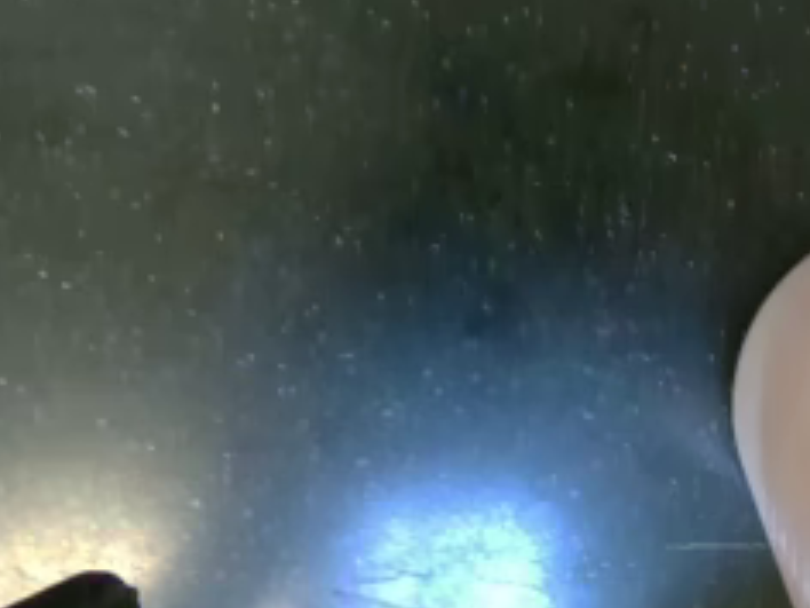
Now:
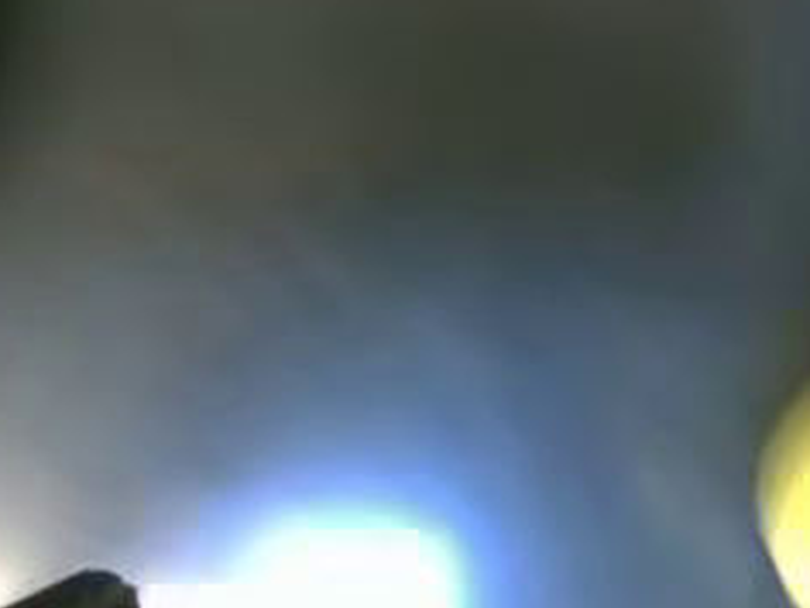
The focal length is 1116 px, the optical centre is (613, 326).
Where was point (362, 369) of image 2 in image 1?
out of view
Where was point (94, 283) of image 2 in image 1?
out of view
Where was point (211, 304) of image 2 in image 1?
out of view
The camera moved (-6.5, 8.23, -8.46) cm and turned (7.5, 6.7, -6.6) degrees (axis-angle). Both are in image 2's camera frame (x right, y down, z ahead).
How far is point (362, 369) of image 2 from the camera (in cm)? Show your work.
Same point in image 1: out of view, so can't triangulate
Depth by eye ~ 23.8 cm
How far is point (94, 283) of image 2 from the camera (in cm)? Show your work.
Same point in image 1: out of view, so can't triangulate
Depth by eye ~ 22.2 cm
